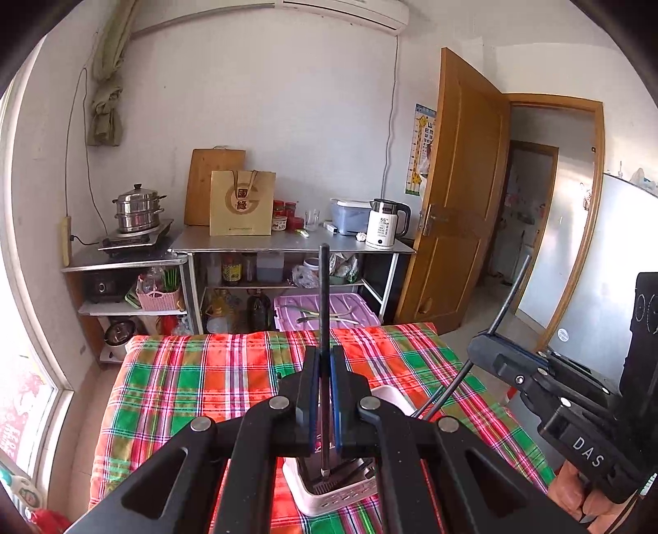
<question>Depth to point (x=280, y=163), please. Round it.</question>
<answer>around 132 cm</answer>
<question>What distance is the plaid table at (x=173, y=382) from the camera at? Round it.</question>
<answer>around 39 cm</answer>
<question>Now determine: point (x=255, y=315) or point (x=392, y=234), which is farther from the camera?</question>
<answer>point (x=255, y=315)</answer>
